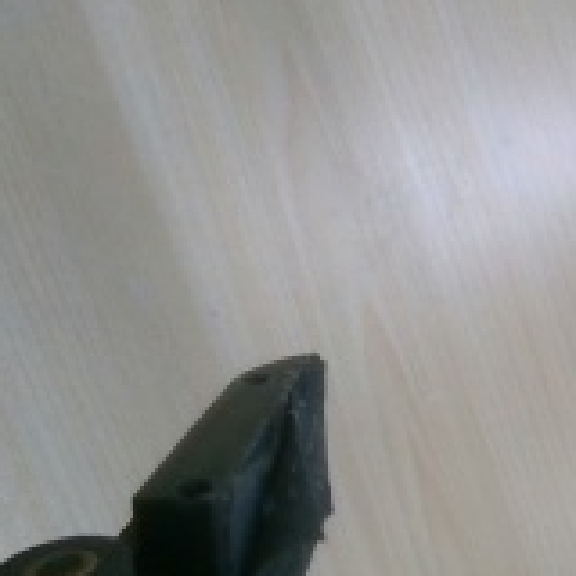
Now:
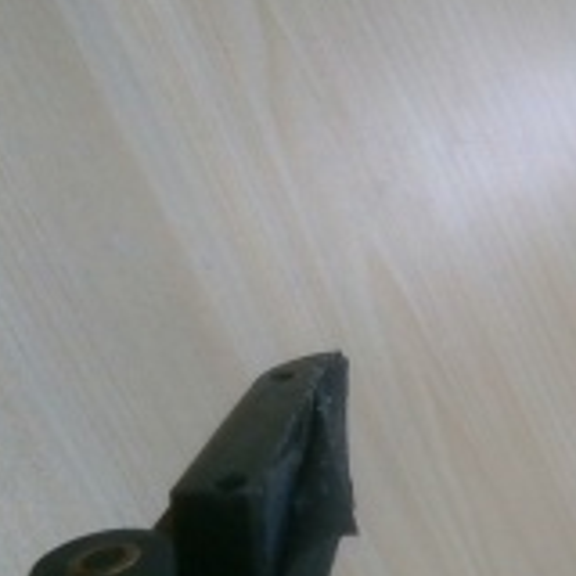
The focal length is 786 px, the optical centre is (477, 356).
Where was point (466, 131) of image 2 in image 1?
[466, 192]
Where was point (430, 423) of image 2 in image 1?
[407, 477]
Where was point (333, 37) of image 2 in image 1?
[351, 94]
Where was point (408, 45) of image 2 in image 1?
[420, 105]
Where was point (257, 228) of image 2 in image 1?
[263, 278]
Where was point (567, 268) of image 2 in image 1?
[547, 330]
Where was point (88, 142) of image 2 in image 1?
[113, 185]
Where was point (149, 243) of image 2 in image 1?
[161, 287]
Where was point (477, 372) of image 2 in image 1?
[455, 429]
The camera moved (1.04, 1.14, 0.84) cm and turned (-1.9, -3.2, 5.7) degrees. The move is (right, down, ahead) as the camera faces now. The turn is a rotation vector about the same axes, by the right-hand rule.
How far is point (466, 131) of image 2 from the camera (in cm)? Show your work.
Same point in image 1: (466, 192)
Lens distortion: small
Corrected for the turn = (466, 192) rotated by (1.9, 3.2, -5.7) degrees = (492, 164)
Shift in y = 164 - 131 = 33 px
Pixels from centre = 164 - 356 = -192 px
Depth = (focal length × move down - pixels from centre × move ahead) / shift = (786 × 1.14 - (-192) × 0.84) / 33 = (896.04 - (-161.28)) / 33 = 1057.32 / 33 = 32.0 cm
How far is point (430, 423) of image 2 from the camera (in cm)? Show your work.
Same point in image 1: (407, 477)
Lens distortion: small
Corrected for the turn = (407, 477) rotated by (1.9, 3.2, -5.7) degrees = (462, 454)
Shift in x = 462 - 430 = 32 px
Pixels from centre = 462 - 477 = -15 px
Depth = (focal length × move right - pixels from centre × move ahead) / shift = (786 × 1.04 - (-15) × 0.84) / 32 = (817.44 - (-12.6)) / 32 = 830.04 / 32 = 25.9 cm
